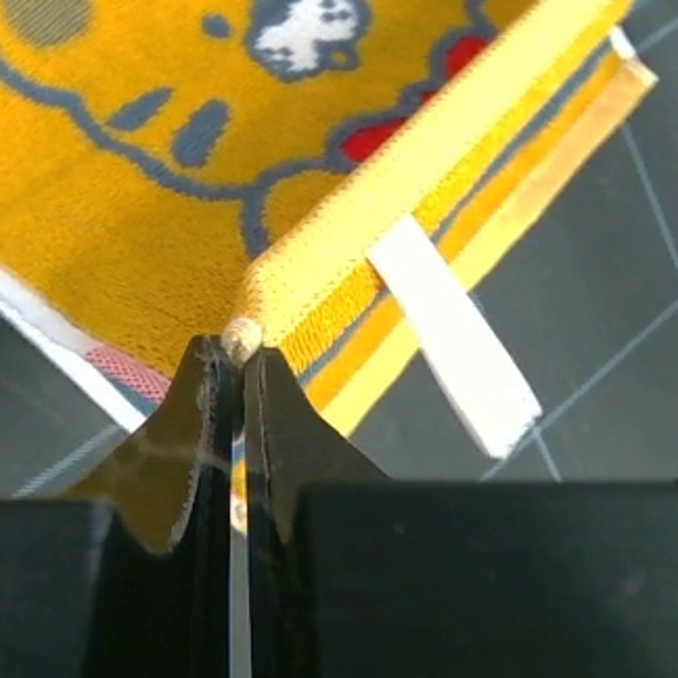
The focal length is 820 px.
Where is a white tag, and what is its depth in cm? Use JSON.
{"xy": [480, 379], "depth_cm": 17.1}
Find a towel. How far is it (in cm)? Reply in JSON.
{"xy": [99, 17], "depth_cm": 23.6}
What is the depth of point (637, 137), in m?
0.351
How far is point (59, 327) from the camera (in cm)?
18.8
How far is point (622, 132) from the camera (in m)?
0.347
